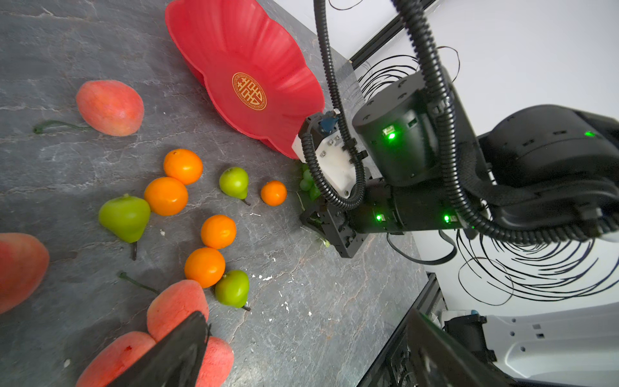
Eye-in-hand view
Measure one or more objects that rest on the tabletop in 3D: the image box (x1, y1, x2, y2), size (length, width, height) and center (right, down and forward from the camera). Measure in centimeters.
1. green pear: [99, 194, 151, 243], [2.9, 2.6, 2.8], [-14.5, 1.9, 16.8] cm
2. red peach: [76, 80, 144, 136], [3.7, 3.3, 4.0], [-16.4, -6.0, 17.9] cm
3. orange fruit: [144, 177, 188, 216], [3.1, 2.8, 2.7], [-13.0, 0.5, 19.3] cm
4. green pear: [215, 270, 250, 310], [3.0, 2.5, 2.9], [-7.7, 8.7, 20.6] cm
5. orange fruit: [201, 215, 237, 249], [2.9, 2.8, 2.9], [-9.3, 3.8, 21.5] cm
6. green pear: [219, 167, 249, 202], [3.2, 2.5, 2.9], [-8.8, -0.8, 24.6] cm

